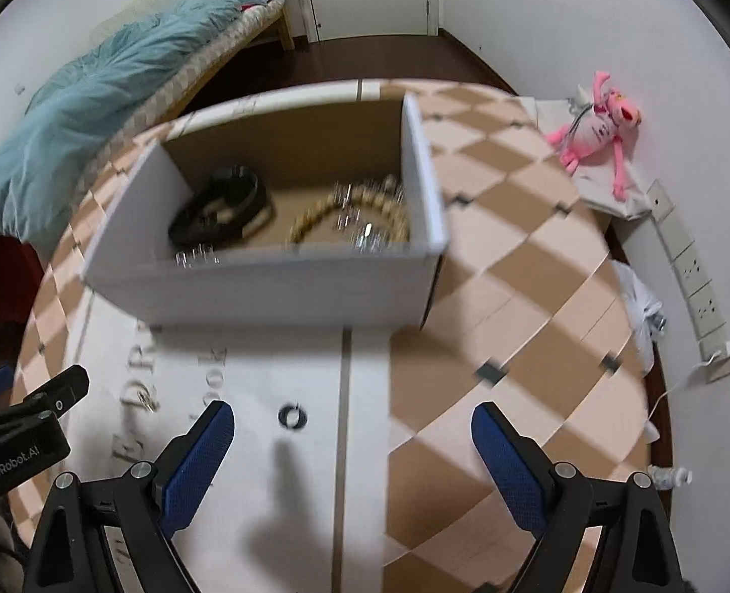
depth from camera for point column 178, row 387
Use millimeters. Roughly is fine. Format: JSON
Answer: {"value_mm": 153}
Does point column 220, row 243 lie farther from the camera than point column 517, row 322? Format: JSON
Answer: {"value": true}
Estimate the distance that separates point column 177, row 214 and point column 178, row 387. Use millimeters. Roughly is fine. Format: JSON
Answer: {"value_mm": 126}
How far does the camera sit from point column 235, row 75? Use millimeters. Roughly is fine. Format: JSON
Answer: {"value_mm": 1456}
